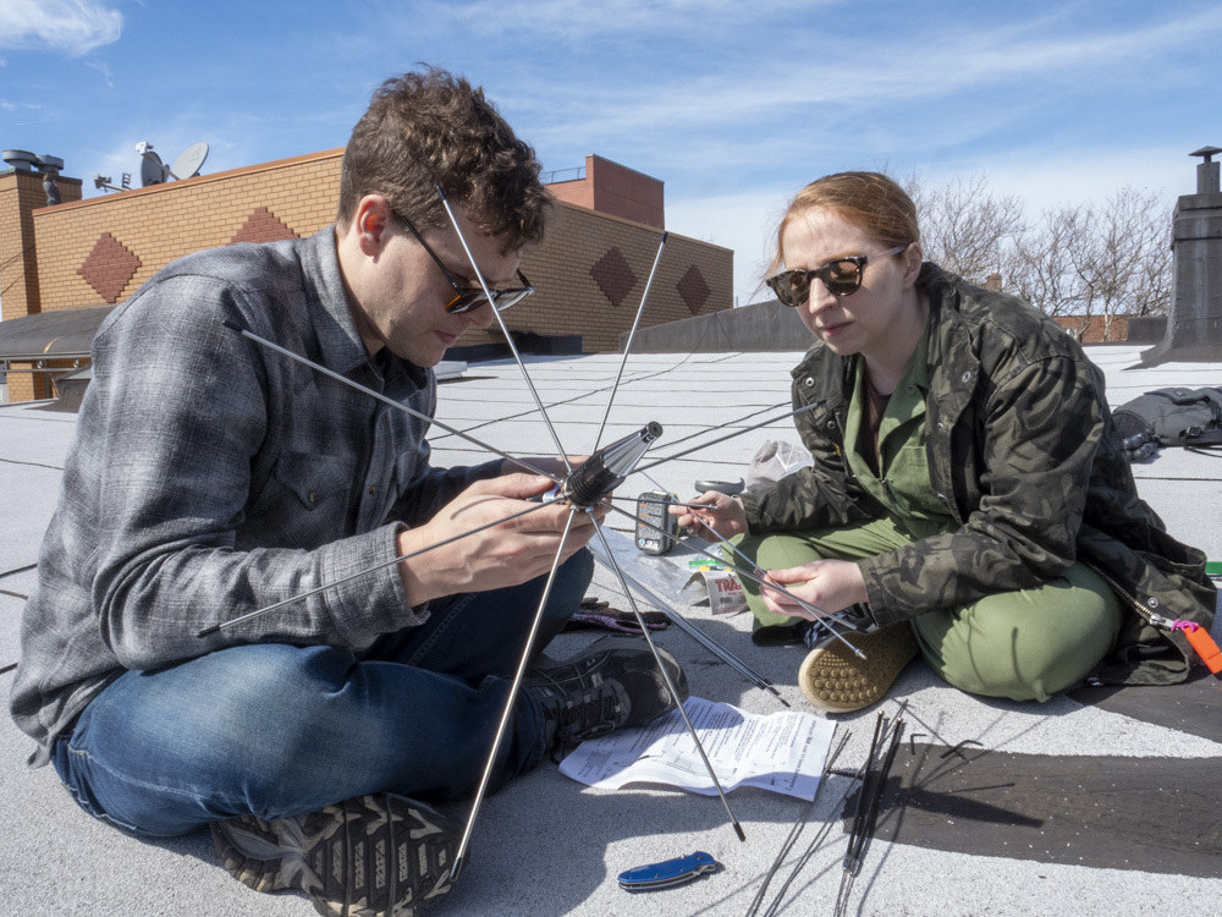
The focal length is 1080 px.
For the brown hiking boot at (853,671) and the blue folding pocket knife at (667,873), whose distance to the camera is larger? I think the brown hiking boot.
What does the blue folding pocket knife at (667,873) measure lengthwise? close to 0.3 ft
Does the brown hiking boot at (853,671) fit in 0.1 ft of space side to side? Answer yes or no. no
